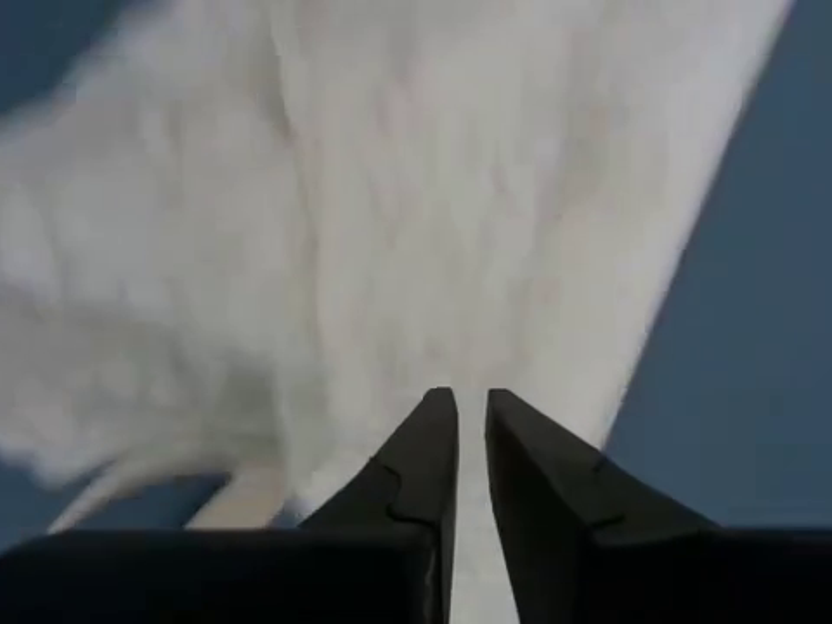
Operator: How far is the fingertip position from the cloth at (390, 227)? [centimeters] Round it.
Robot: about 13 centimetres
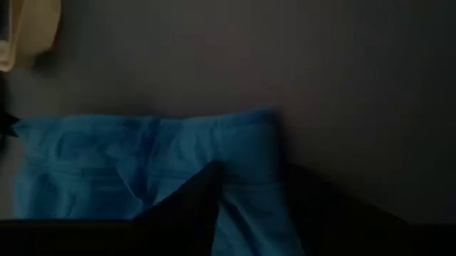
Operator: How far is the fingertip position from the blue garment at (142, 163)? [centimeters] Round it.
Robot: about 6 centimetres
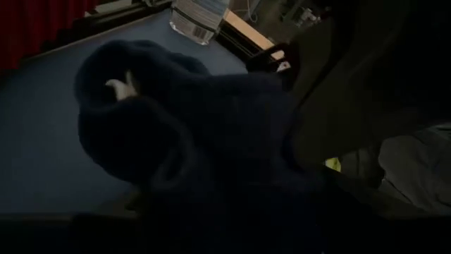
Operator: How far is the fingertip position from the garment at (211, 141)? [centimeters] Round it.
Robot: about 3 centimetres
